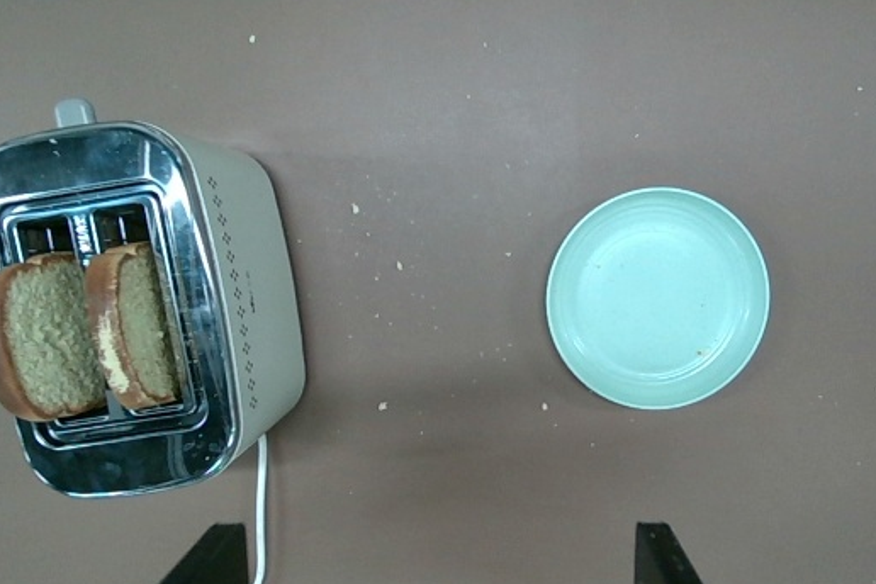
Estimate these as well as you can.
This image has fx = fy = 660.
(1) Which way is the toaster at (84, 187) from the gripper, left or right? Reply in plain English.
Solution: Left, judging by the image.
(2) Which way is the slice at (43, 372) from the gripper, left or right? Reply in plain English.
Solution: Left, judging by the image.
(3) Can you tell how far the slice at (43, 372) is from the camera? Reply in plain English.
Solution: Around 40.4 cm.
(4) Tell me the along-axis distance from the gripper's tips to the toaster at (84, 187). Reply in plain English.
Solution: About 26.2 cm.
(5) Which way, up or down in its own camera frame, should the end effector shift to point directly at the toaster at (84, 187)? Reply in plain English.
Solution: Move up in the image.
